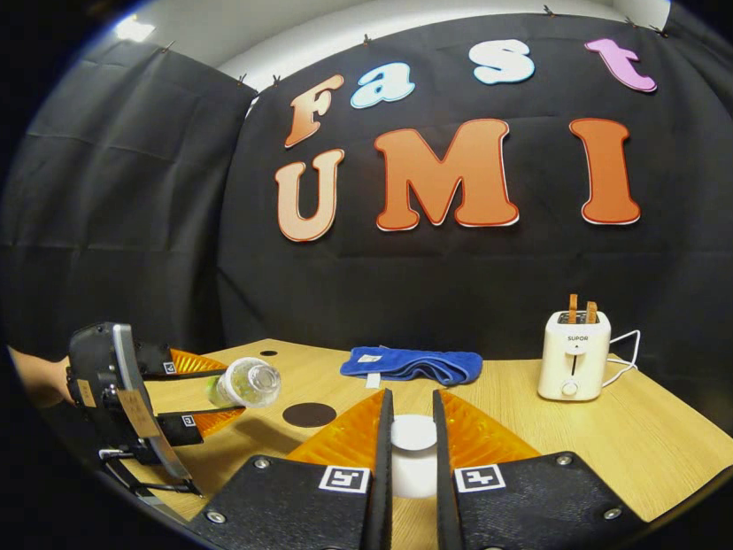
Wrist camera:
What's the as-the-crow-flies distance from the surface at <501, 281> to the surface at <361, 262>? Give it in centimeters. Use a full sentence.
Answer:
In the real scene, the surface at <501, 281> and the surface at <361, 262> are separated by 34.8 centimeters, point to point.
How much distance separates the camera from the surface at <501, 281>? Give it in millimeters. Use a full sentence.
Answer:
The surface at <501, 281> appears at a camera distance of 551 millimeters.
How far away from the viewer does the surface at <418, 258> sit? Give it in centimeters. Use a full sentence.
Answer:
The distance from the camera to the surface at <418, 258> is 64.3 centimeters.
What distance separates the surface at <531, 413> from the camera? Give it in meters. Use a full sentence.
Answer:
In camera coordinates, the surface at <531, 413> has a depth of 0.337 meters.
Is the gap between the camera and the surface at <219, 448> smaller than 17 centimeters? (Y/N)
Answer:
N.
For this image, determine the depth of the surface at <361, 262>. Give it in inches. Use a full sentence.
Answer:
Measured from the camera, the surface at <361, 262> is 28.5 inches away.
